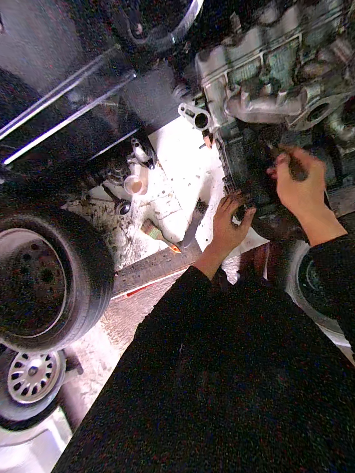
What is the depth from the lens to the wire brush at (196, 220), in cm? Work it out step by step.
Edge pixels: (204, 201), (184, 248)
Actual span across the line of sight ≈ 18.8 cm
Span in pixels = √((204 − 184)² + (248 − 201)²) = 51 px
Focal length ≈ 190 px
Distance = focal length × actual span ÷ span in pixels = 190 × 18.8 ÷ 51 = 70.0 cm
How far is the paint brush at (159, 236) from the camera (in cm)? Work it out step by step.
Edge pixels: (144, 220), (178, 253)
Actual span across the line of sight ≈ 18.2 cm
Span in pixels = √((178 − 144)² + (253 − 220)²) = 47 px
Distance = focal length × actual span ÷ span in pixels = 190 × 18.2 ÷ 47 = 73.6 cm
